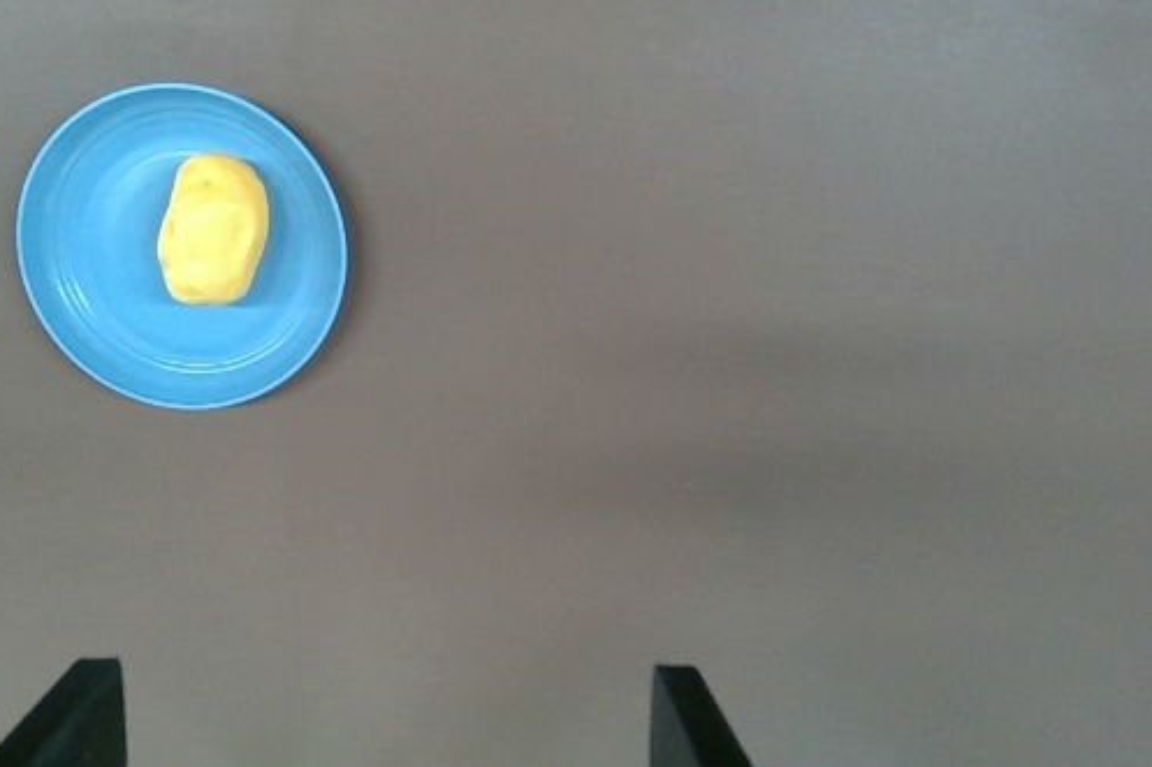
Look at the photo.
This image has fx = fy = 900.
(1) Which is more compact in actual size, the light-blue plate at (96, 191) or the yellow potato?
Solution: yellow potato
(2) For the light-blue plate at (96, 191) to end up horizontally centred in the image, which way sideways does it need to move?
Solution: right
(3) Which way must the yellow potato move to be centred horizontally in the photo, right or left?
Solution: right
